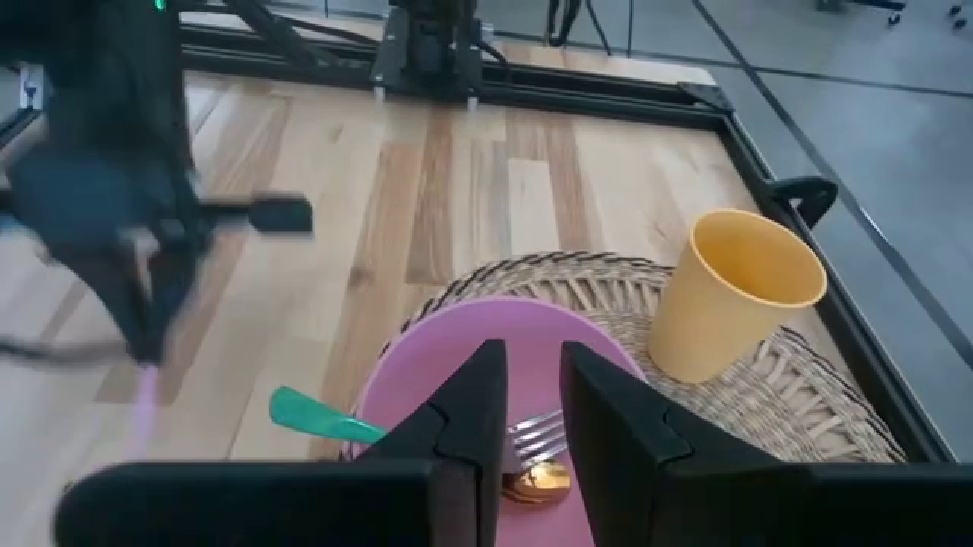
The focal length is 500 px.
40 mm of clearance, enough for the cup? no
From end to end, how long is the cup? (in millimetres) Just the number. 115
